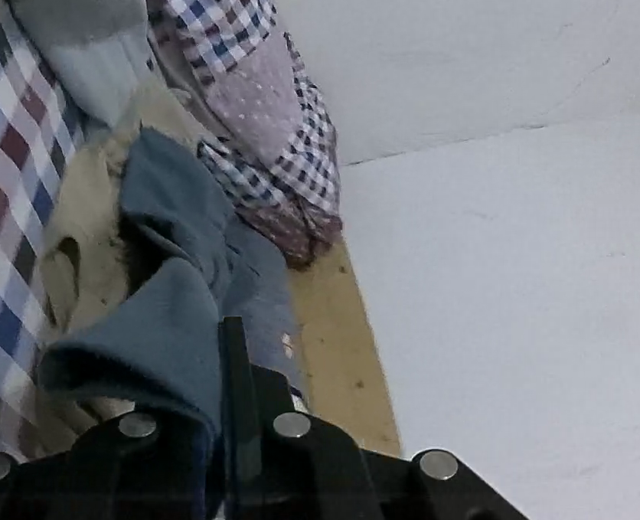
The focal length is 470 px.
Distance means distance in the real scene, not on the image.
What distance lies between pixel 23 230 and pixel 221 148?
695 millimetres

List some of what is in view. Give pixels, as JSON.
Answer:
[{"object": "teal-blue garment", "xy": [172, 307]}]

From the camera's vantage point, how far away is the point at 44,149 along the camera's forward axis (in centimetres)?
26.7

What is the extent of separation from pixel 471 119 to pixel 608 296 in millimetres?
809

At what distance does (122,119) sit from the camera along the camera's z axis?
1.251ft

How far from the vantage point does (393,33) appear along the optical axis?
1.297m

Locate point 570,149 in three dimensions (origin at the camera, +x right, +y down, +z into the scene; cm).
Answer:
(105.6, -40.5, 170.9)

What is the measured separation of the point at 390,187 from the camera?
161.2 centimetres

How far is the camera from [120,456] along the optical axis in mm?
69

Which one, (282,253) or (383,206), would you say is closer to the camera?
(282,253)

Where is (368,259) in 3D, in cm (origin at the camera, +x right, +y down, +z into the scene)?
(15.0, -0.1, 144.4)

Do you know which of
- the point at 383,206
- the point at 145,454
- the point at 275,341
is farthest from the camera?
the point at 383,206

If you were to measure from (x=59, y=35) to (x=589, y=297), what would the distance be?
152.7 cm

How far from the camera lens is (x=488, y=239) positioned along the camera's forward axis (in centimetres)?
147.6

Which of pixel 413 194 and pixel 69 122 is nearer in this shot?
pixel 69 122

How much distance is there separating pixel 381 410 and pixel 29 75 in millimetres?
1055

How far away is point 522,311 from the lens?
1319 millimetres

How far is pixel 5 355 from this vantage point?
0.660ft
